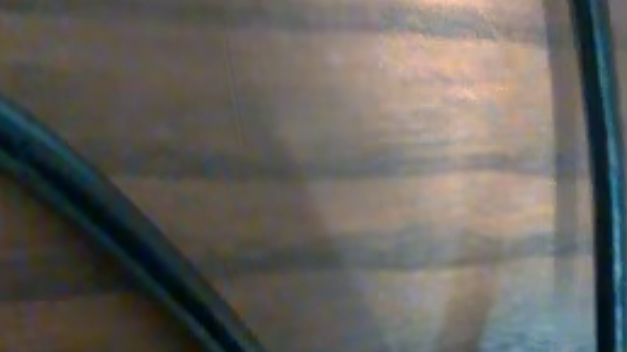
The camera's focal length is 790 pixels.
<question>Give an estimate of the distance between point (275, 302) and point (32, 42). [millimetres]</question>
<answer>35 millimetres</answer>
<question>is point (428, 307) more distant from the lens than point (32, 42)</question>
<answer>yes</answer>
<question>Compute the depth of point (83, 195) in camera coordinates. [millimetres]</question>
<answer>69 millimetres</answer>
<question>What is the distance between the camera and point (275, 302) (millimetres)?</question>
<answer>84 millimetres</answer>
